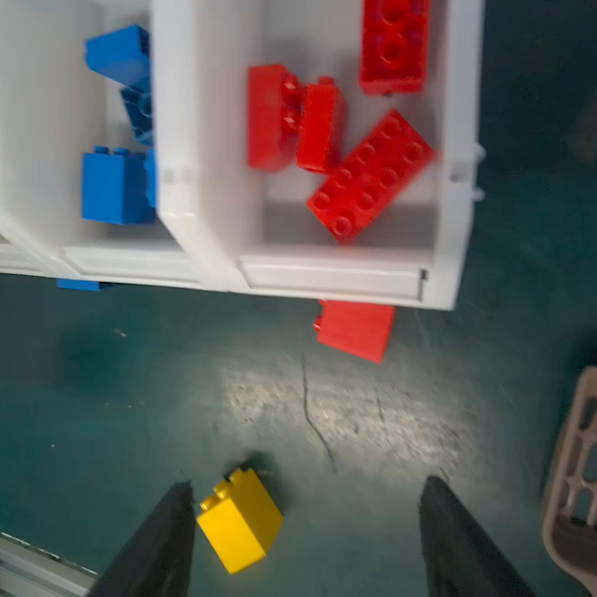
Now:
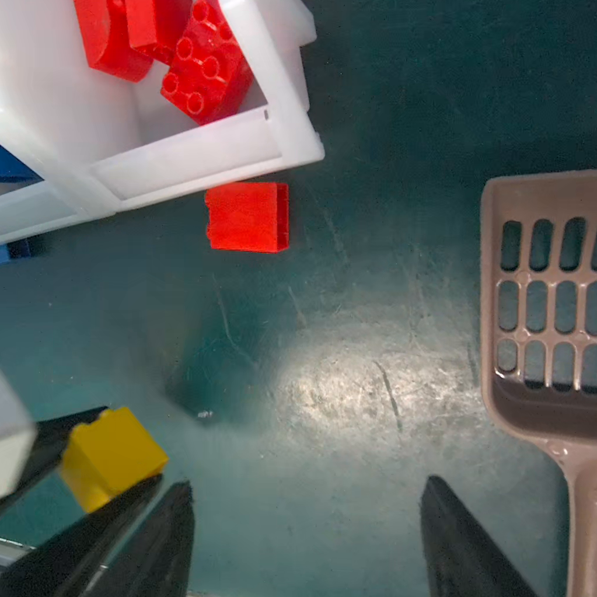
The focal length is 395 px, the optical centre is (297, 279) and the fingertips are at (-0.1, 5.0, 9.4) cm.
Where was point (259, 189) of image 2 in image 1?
[376, 309]
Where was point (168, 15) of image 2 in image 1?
[333, 145]
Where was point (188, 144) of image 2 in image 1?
[339, 270]
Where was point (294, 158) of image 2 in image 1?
[431, 304]
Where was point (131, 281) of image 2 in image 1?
[218, 339]
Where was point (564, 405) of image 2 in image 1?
out of view
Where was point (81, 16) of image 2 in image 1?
[253, 123]
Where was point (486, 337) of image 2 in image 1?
[557, 485]
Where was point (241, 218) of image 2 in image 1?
[352, 327]
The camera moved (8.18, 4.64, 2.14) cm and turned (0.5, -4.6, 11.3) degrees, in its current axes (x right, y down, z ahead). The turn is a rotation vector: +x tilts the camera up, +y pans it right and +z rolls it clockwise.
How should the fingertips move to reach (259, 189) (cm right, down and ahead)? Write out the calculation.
Same point in image 1: (376, 309)
Lens distortion: small
Corrected for the turn = (376, 309) rotated by (-0.5, 4.6, -11.3) degrees = (414, 294)
Disparity in x = 414 - 259 = 155 px
Pixels from centre = 414 - 297 = 117 px
Depth = (focal length * move right - pixels from centre * move ahead) / disparity = (395 * 8.18 - 117 * 2.14) / 155 = (3231.1 - 250.38) / 155 = 2980.72 / 155 = 19.2 cm
Right of the camera: about -1.8 cm
Down from the camera: about -4.1 cm
From the fingertips = (right, down, depth) - fingertips = (-1.8, -4.1, 19.2) - (-0.1, 5.0, 9.4) = (-1.7, -9.1, 9.8) cm
Between the fingers? no
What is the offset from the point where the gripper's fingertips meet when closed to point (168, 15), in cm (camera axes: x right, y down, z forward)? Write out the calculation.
Same point in image 1: (333, 145)
Lens distortion: small
Corrected for the turn = (333, 145) rotated by (-0.5, 4.6, -11.3) degrees = (338, 140)
Disparity in x = 338 - 168 = 170 px
Pixels from centre = 338 - 297 = 41 px
Depth = (focal length * move right - pixels from centre * move ahead) / disparity = (395 * 8.18 - 41 * 2.14) / 170 = (3231.1 - 87.74) / 170 = 3143.36 / 170 = 18.5 cm
Right of the camera: about -6.1 cm
Down from the camera: about -11.6 cm
From the fingertips = (right, down, depth) - fingertips = (-6.1, -11.6, 18.5) - (-0.1, 5.0, 9.4) = (-6.0, -16.6, 9.1) cm
Between the fingers? no
